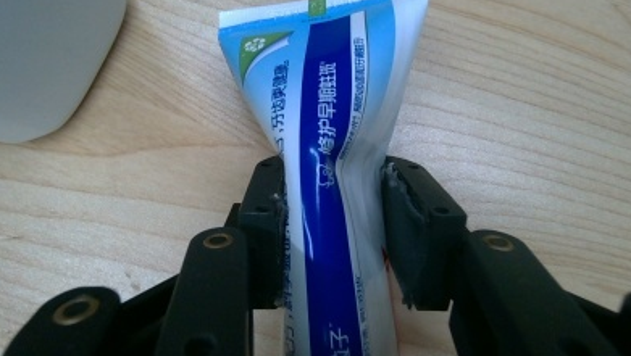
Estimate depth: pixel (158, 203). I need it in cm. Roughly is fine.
11

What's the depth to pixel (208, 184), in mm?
112

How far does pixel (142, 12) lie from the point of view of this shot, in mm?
119

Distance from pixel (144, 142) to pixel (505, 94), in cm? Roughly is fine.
12

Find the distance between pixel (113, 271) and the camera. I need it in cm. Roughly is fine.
11

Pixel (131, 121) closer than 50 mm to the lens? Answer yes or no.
no

